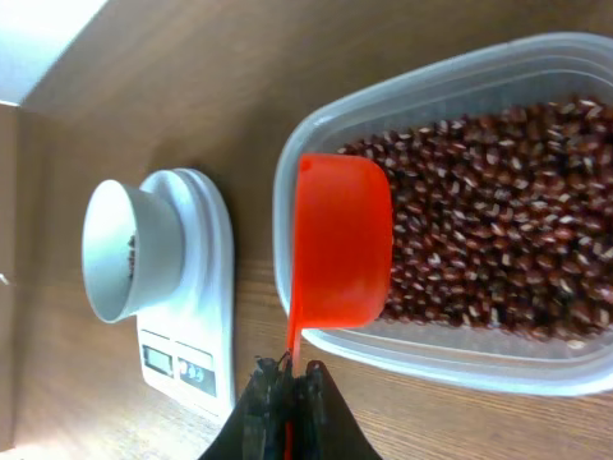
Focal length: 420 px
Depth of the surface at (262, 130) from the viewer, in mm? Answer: 347
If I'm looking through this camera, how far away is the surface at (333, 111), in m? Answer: 0.20
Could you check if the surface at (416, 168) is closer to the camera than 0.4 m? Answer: yes
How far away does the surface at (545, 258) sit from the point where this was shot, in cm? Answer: 16
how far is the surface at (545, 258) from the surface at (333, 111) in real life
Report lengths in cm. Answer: 11
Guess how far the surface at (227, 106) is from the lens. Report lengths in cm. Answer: 38
